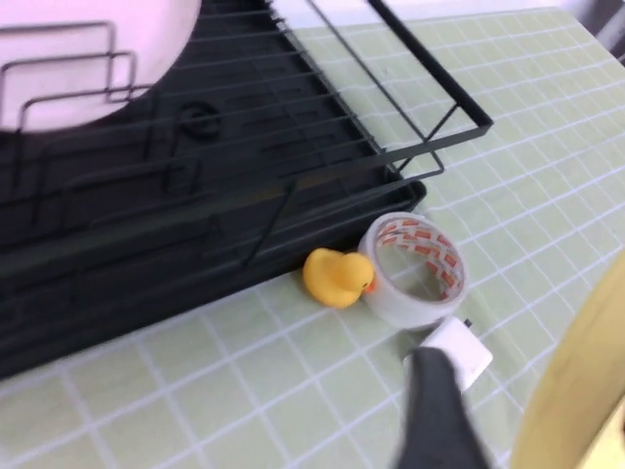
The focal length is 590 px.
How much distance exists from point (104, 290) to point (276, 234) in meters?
0.131

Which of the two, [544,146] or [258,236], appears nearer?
[258,236]

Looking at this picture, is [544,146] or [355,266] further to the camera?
[544,146]

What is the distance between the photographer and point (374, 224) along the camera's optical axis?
1.551 ft

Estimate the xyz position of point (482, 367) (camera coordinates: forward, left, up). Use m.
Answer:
(0.449, -0.131, -0.091)

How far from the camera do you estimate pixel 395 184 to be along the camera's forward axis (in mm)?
506

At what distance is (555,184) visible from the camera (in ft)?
2.269

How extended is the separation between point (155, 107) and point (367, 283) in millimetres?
217

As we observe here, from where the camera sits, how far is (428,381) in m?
0.096

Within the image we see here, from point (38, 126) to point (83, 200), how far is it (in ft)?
0.202

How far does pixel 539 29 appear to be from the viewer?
0.926 meters

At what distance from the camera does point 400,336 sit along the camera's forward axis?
46.9cm

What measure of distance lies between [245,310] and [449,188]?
0.941 feet

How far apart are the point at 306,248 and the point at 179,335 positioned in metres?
0.114

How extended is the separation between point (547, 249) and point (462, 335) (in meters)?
0.216

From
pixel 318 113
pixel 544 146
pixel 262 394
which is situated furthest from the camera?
pixel 544 146

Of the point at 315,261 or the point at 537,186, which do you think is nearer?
the point at 315,261

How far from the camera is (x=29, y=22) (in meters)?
0.366

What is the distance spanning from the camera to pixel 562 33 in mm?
957

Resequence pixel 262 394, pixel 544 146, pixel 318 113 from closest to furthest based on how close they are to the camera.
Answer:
pixel 262 394
pixel 318 113
pixel 544 146

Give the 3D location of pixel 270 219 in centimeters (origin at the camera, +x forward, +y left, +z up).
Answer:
(44.6, 3.0, 2.1)

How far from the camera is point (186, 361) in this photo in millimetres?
385

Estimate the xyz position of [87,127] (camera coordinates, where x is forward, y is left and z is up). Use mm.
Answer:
(433, 161, 87)
